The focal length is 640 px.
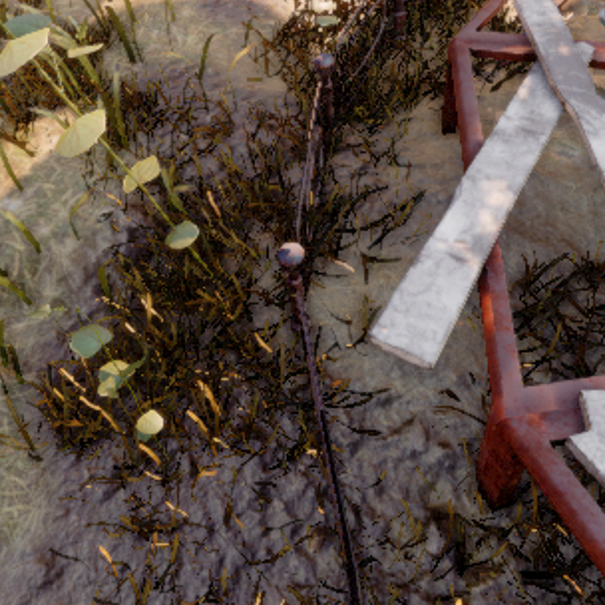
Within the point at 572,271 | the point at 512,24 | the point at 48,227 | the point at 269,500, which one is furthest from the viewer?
the point at 512,24

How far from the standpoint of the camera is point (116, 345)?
449 cm

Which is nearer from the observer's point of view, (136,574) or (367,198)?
(136,574)

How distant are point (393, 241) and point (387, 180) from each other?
0.66m

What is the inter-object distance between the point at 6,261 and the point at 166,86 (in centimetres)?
253

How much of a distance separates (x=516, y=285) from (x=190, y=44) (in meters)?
4.51

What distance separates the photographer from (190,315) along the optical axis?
4.76 metres

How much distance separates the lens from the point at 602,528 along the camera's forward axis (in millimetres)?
2922

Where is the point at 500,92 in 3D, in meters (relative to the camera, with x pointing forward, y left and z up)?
(5.92, -1.80, 1.97)

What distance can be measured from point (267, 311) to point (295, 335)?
0.51 m

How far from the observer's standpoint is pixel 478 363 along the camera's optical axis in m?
4.33

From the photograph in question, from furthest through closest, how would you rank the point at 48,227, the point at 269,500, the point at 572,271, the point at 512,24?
the point at 512,24, the point at 48,227, the point at 572,271, the point at 269,500

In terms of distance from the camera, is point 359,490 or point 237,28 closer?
point 359,490

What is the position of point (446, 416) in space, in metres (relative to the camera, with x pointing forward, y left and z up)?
(4.12, -0.82, -0.63)

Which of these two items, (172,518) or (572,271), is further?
(572,271)

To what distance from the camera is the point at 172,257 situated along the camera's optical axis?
17.2 ft

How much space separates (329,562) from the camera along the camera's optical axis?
3.75 m

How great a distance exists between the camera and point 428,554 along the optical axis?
374cm

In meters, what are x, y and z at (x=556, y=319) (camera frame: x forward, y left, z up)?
(4.64, -1.66, -0.06)

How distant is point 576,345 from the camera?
4524mm

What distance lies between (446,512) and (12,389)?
3.07 metres

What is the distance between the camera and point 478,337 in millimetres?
4431

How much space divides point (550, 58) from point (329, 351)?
2.48 m
